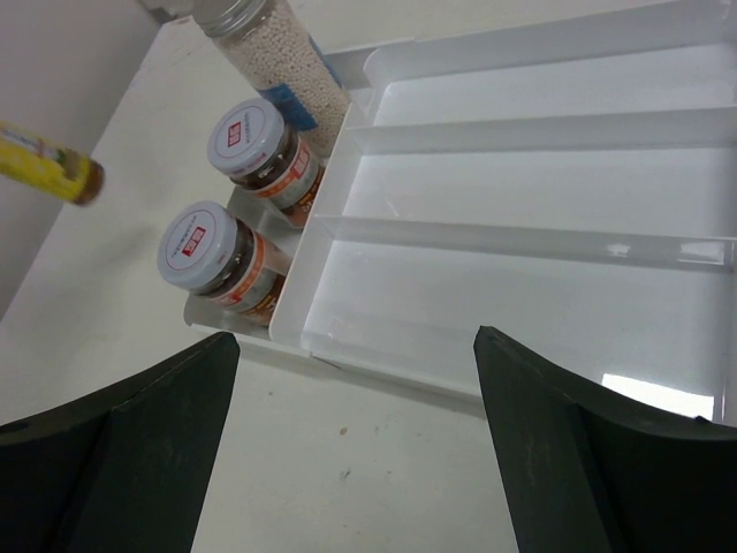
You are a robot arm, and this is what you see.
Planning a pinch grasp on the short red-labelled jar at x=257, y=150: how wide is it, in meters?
0.056 m
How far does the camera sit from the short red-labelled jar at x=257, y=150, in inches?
12.1 in
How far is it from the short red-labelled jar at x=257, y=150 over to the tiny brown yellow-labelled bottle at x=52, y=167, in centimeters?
19.3 cm
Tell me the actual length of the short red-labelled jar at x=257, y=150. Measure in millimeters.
88 mm
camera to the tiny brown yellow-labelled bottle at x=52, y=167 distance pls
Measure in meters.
0.367 m
